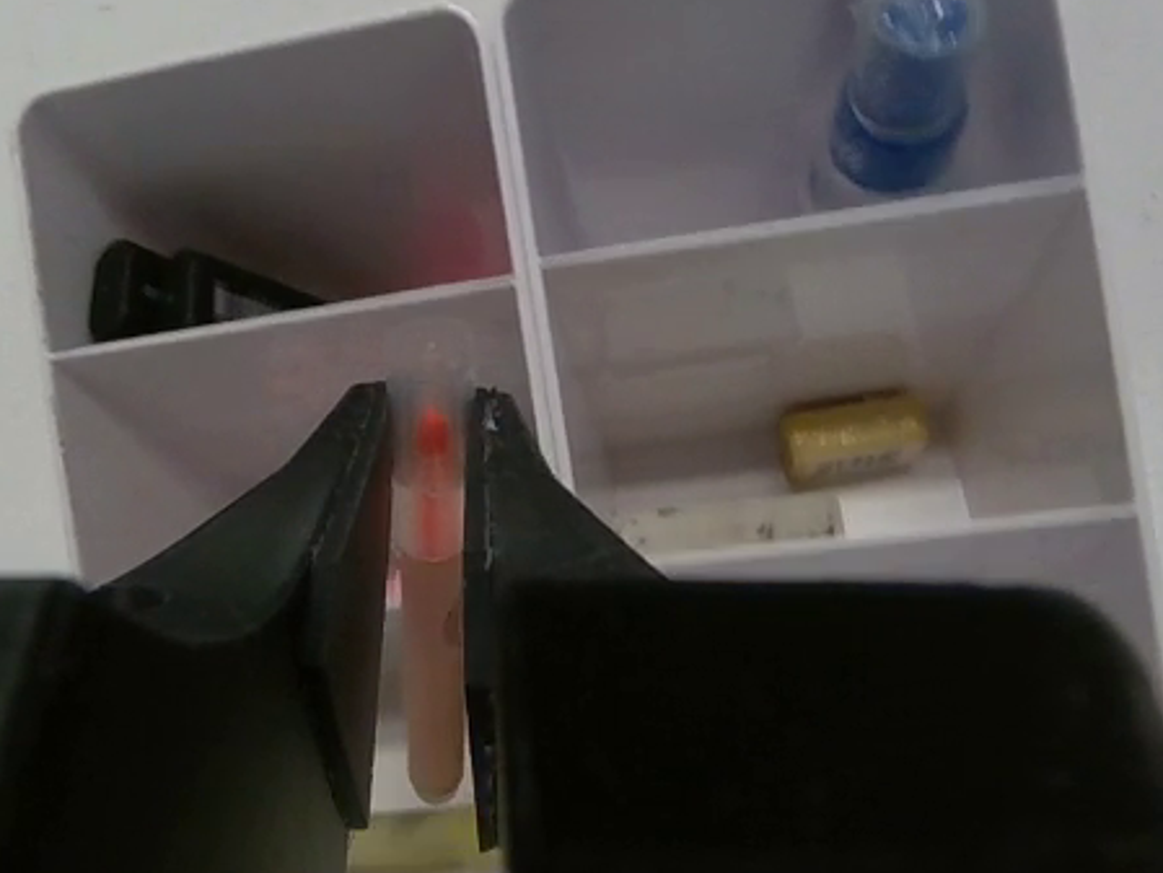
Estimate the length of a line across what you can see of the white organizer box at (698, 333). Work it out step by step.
Real size ≈ 19.1 cm
Edge pixels: (61, 428), (1096, 274)
Size in the image = √((1096 - 61)² + (428 - 274)²) = 1046 px
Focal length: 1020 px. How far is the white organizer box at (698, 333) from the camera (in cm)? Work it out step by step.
Depth = focal length · real size / size in the image = 1020 · 19.1 / 1046 = 18.6 cm
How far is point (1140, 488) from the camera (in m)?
0.164
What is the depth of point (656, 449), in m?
0.274
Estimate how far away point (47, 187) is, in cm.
20.5
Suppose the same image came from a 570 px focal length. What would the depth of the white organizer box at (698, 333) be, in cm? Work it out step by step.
Depth = focal length · real size / size in the image = 570 · 19.1 / 1046 = 10.4 cm
